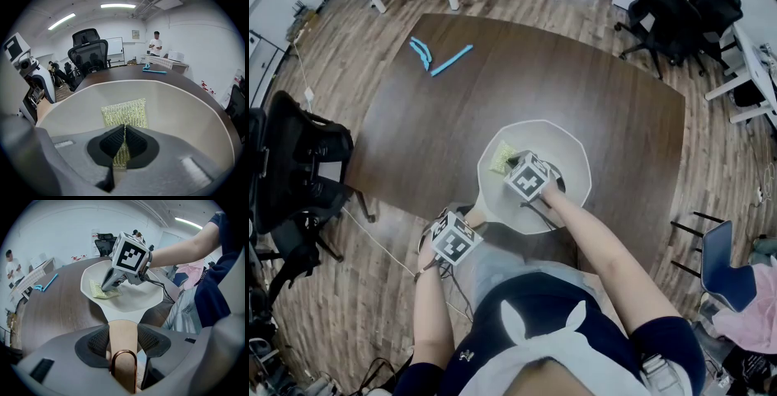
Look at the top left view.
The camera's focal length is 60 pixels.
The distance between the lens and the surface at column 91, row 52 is 58.7cm.
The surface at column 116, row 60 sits 319.1cm from the camera.
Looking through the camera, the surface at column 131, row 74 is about 38.1cm away.
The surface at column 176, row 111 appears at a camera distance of 7.8cm.
